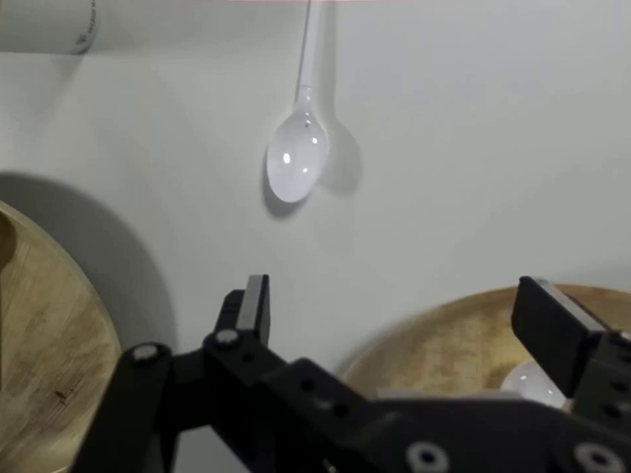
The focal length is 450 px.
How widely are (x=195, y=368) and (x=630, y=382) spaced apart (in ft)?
0.312

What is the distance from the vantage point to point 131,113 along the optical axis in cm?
29.3

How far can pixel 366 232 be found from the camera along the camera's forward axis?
288 mm

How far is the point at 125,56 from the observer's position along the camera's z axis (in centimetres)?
28.4

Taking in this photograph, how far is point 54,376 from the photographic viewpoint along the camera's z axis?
35.3 cm

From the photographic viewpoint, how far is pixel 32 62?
0.970 feet

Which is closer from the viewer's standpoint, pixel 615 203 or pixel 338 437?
pixel 338 437

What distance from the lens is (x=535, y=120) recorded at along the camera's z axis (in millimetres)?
257

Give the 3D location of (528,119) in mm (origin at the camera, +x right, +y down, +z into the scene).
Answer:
(119, -66, 257)

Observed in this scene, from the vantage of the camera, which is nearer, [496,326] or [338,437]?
[338,437]

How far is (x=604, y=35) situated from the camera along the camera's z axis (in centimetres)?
24.1

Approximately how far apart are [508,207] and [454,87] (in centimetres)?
7.7

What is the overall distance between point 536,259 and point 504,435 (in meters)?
0.222

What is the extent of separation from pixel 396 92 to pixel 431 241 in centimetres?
9.3

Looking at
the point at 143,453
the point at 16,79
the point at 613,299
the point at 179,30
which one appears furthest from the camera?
the point at 16,79

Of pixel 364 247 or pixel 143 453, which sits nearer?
pixel 143 453

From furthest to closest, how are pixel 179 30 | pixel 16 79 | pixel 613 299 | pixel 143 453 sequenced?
pixel 16 79
pixel 179 30
pixel 613 299
pixel 143 453

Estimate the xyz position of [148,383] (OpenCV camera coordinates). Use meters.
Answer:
(-0.036, 0.032, 0.096)

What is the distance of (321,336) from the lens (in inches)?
12.26

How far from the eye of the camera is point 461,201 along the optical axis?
274 millimetres

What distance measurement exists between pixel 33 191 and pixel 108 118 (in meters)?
0.084

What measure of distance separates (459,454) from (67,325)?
34.1 cm

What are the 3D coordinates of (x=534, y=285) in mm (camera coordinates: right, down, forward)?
(71, 16, 148)
